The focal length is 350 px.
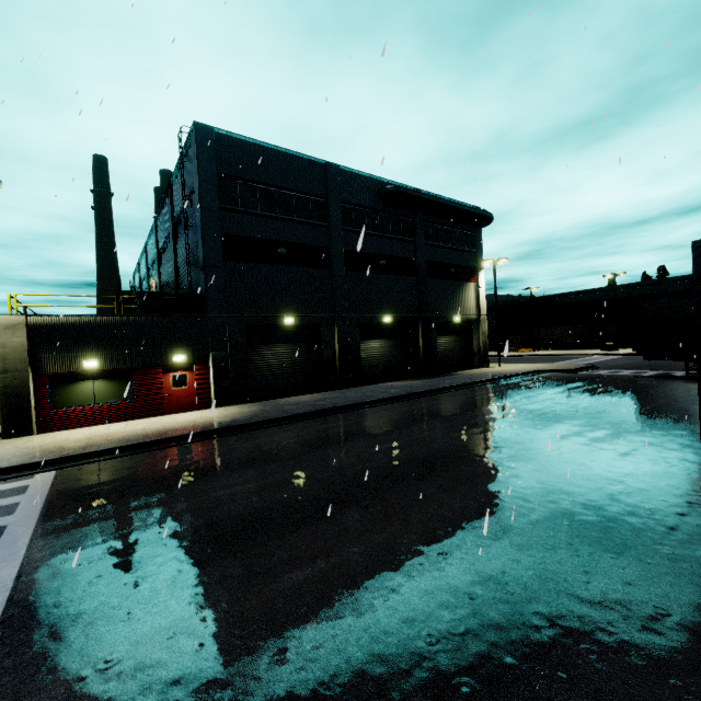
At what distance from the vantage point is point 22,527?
6820mm

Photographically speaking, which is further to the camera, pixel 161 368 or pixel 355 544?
pixel 161 368

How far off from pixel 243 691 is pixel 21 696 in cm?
215

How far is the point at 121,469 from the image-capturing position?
10.0 meters

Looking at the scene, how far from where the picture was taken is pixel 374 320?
25.2 metres

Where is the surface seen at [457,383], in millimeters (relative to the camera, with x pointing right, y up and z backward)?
(6736, -2107, -22109)

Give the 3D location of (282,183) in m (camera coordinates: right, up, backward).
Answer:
(-4.14, 10.10, -21.20)

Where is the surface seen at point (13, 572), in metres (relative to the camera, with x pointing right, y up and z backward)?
(-5.15, -3.39, -5.36)

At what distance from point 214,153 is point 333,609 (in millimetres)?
21100

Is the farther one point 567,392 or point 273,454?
point 567,392

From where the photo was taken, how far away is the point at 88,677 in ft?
11.5

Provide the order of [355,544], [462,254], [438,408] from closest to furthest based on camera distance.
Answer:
[355,544] < [438,408] < [462,254]

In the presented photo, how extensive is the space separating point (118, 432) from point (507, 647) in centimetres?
1496

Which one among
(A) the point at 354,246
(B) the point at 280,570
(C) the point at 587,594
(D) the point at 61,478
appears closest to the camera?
(C) the point at 587,594

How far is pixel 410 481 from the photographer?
7902mm

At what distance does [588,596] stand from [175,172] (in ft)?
91.2

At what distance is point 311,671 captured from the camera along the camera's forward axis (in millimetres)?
3410

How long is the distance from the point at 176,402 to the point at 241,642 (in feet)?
51.9

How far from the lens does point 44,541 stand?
20.4 ft

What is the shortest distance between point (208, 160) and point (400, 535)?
65.9ft

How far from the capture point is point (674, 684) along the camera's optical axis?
10.1ft

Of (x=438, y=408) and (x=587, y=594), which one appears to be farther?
(x=438, y=408)

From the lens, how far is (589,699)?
118 inches
